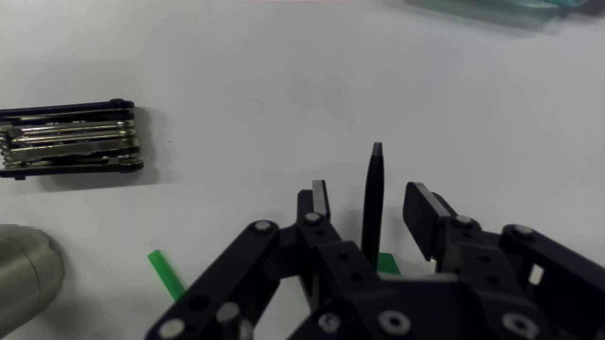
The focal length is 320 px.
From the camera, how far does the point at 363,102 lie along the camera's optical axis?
0.650ft

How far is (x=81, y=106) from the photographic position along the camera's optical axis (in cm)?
19.3

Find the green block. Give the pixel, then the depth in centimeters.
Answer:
(389, 264), 19.9 centimeters

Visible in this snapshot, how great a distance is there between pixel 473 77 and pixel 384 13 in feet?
0.210

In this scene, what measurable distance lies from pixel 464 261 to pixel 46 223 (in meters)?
0.267

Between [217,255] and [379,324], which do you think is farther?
[217,255]

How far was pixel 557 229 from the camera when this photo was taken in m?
0.200

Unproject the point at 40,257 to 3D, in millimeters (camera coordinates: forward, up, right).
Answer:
(216, -59, -172)

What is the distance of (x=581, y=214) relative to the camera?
19.7cm

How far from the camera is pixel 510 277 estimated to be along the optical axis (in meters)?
0.087

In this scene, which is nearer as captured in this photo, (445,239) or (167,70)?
(445,239)

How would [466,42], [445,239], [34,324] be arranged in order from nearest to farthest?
[445,239], [466,42], [34,324]

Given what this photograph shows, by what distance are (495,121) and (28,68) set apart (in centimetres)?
29.9

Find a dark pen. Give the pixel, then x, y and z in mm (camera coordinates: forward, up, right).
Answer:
(374,202), at (167, -17, 39)

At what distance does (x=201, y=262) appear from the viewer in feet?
0.740

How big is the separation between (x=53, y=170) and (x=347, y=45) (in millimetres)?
194

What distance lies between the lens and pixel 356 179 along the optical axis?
20.6 centimetres

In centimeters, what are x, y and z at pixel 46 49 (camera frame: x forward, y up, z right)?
(21.1, 7.8, -16.4)

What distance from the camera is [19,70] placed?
0.215 meters
